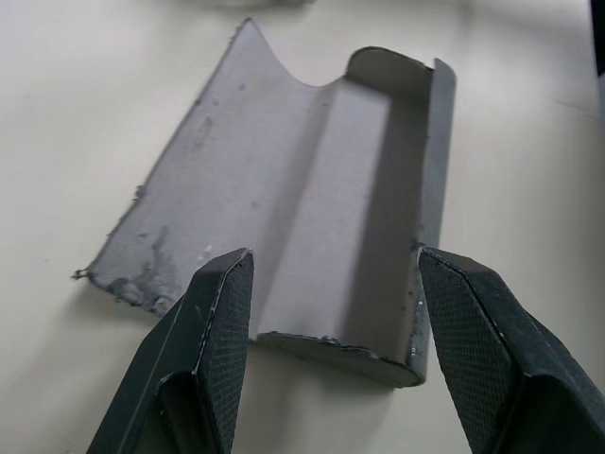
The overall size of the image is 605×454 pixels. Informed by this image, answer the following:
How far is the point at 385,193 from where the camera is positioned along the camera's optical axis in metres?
0.179

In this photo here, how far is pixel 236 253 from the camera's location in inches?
3.96

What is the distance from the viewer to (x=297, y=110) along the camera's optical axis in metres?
0.207

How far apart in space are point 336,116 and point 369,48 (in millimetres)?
38

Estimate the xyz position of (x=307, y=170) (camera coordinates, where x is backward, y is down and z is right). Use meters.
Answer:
(-0.185, -0.029, 0.002)

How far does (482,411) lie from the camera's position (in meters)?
0.067

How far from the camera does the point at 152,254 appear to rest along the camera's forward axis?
0.146 meters

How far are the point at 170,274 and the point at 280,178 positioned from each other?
6.8 cm

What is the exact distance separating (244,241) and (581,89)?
0.228 metres

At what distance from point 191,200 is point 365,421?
114 mm

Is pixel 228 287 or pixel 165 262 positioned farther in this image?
pixel 165 262

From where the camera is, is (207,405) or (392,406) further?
(392,406)

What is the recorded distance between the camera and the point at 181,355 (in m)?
0.061

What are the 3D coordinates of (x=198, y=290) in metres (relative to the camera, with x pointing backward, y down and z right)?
(-0.073, 0.012, -0.021)

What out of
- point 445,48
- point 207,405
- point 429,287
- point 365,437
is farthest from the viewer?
point 445,48

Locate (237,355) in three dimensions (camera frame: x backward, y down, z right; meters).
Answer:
(-0.080, 0.027, -0.014)

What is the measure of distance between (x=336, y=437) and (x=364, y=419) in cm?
1.2

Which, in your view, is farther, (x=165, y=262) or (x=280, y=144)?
(x=280, y=144)

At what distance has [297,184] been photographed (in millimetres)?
179

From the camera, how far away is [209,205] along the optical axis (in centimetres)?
16.7

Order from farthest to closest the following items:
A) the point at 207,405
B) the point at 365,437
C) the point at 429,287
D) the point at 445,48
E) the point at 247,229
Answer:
the point at 445,48
the point at 247,229
the point at 365,437
the point at 429,287
the point at 207,405

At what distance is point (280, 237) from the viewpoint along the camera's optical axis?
16.6 cm
